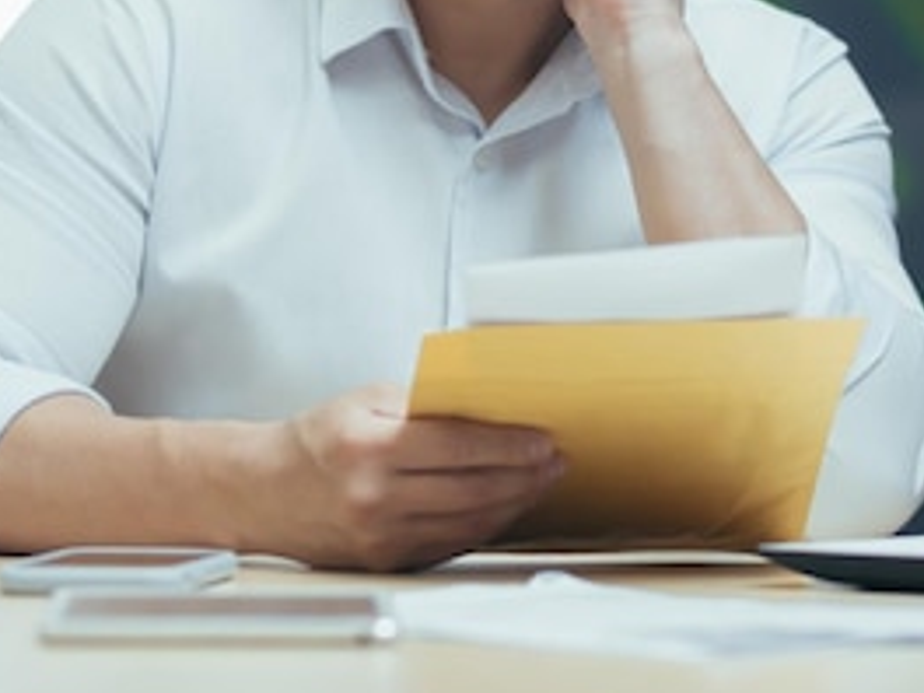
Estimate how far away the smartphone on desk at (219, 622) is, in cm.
183.6
